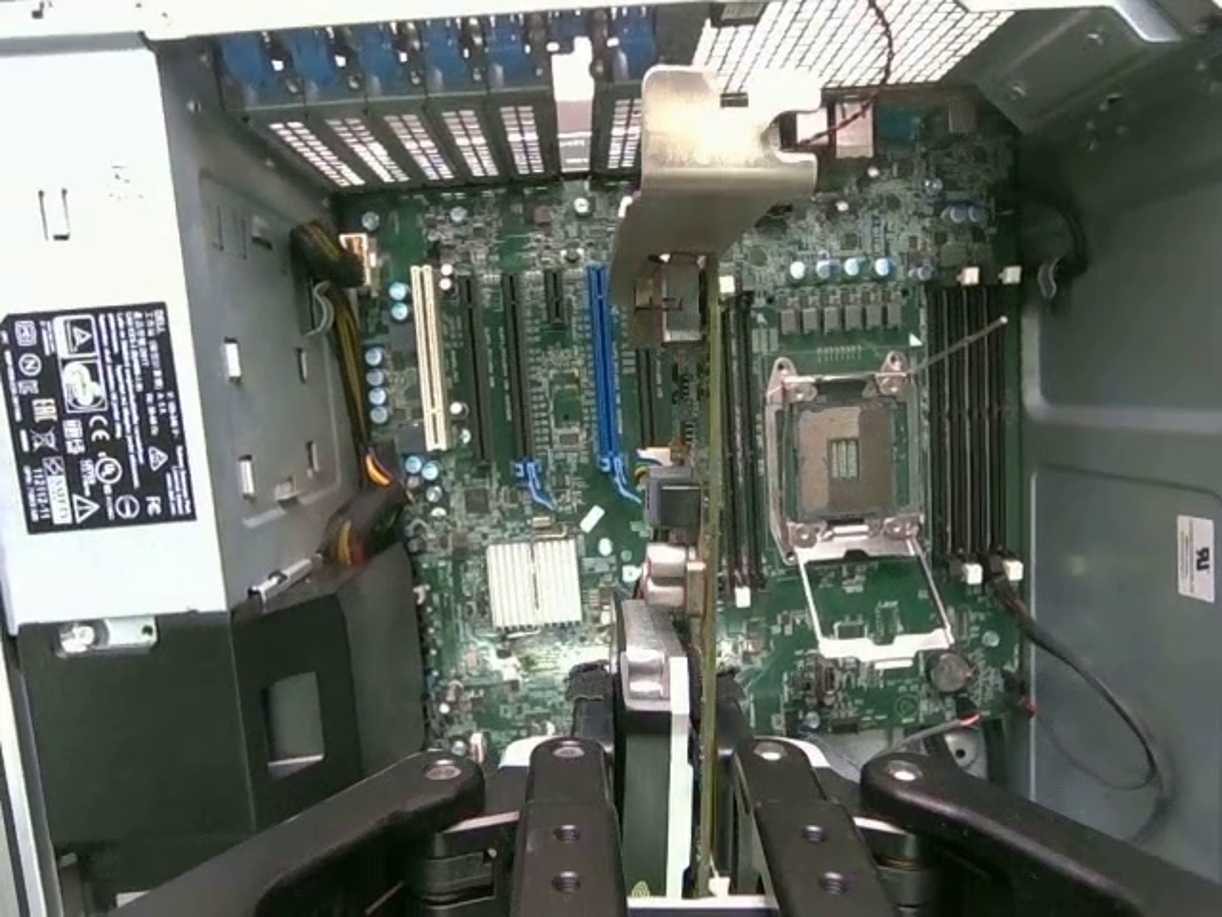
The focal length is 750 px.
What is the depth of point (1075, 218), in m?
0.32
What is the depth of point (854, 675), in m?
0.38
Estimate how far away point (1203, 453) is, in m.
0.27
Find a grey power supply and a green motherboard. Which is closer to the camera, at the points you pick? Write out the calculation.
Grey power supply: at (115, 419), depth ≈ 21.9 cm
Green motherboard: at (554, 402), depth ≈ 36.5 cm
Compare the depths: 21.9 < 36.5
Closer to the camera: grey power supply
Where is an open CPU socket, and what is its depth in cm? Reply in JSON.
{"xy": [848, 449], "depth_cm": 37.1}
